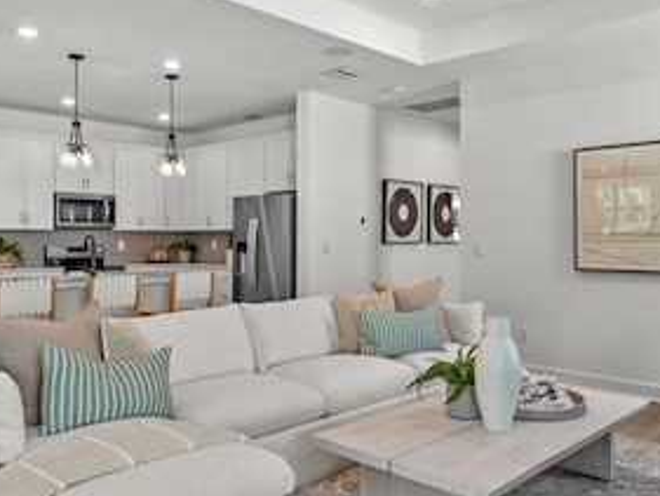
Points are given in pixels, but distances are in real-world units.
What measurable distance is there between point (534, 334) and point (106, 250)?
16.8 ft

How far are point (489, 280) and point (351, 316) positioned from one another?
1.84 meters

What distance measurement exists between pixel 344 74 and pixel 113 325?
10.7ft

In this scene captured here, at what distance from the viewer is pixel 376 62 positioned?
5.09 metres

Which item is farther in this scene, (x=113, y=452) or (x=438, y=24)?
(x=438, y=24)

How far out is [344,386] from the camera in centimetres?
343

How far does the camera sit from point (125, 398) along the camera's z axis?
2.67 metres

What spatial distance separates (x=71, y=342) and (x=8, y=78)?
3918 mm

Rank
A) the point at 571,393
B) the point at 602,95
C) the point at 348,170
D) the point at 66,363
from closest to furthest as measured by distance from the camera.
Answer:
the point at 66,363, the point at 571,393, the point at 602,95, the point at 348,170

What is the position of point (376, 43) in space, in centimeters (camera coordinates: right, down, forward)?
(35, -149, 480)

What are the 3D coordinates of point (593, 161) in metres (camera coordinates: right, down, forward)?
(2.00, -0.65, 4.92)

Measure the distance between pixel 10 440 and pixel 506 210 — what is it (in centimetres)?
424

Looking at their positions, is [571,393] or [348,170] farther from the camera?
[348,170]

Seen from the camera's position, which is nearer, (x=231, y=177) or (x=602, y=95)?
(x=602, y=95)

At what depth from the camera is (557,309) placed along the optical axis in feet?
16.9

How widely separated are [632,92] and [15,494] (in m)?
4.63

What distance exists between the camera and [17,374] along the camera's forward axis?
8.49 feet

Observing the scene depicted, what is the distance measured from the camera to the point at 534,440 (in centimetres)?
260

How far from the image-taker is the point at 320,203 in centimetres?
613

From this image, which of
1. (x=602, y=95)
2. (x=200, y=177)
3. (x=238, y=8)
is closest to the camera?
(x=238, y=8)

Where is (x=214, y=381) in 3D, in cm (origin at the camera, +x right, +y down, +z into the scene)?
(-58, 69, 330)

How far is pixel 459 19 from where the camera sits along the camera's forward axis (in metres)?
4.91

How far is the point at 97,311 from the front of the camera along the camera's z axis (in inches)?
121
